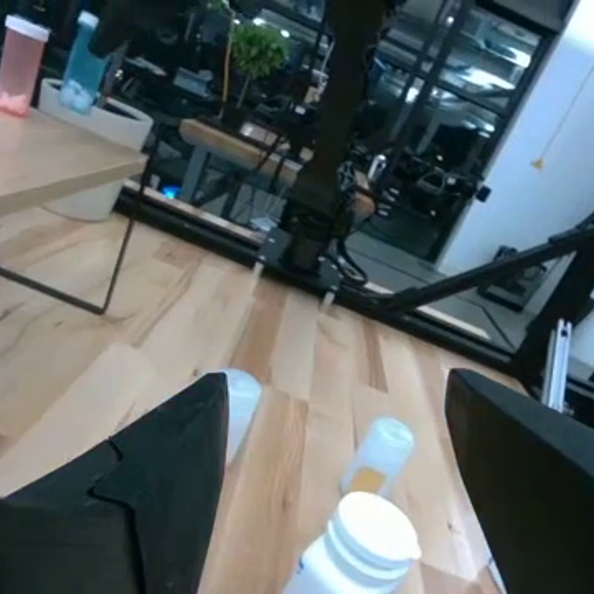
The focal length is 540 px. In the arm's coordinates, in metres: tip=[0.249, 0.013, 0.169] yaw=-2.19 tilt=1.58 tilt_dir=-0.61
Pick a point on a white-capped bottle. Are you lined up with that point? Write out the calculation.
White-capped bottle: at (363, 550)
Going straight down, the gripper lands: below the picture
Gap right in the picture ≈ 0.067 m
Gap up in the picture ≈ 0.082 m
Picture right, in the arm's axes = (cos(yaw), sin(yaw)) = (cos(-2.19), sin(-2.19)) = (-0.580, -0.814)
Picture up, in the arm's axes = (-sin(yaw), cos(yaw)) = (0.814, -0.580)
Move = gap right · picture right + gap up · picture up = 0.067 · (-0.580, -0.814) + 0.082 · (0.814, -0.580) = (0.028, -0.102) m
Goal = tip + move = (0.249, 0.013) + (0.028, -0.102) = (0.277, -0.089) m
Distance to move = √(0.028² + (-0.102)²) = 0.106 m
Lined up (within 0.02 m)? 0.106 ≥ 0.02, so no
